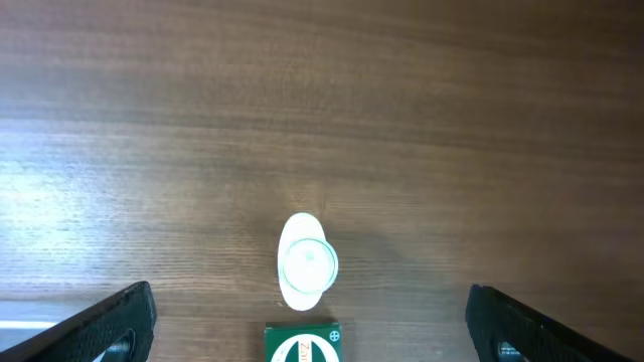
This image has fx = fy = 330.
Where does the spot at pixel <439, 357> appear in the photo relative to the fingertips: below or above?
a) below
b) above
a
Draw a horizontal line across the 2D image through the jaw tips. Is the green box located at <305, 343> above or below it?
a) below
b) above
a
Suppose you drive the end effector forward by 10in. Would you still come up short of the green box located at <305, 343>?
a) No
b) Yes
a
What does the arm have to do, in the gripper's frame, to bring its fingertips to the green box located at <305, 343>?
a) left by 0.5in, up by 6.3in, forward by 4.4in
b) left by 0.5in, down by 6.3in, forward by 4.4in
b
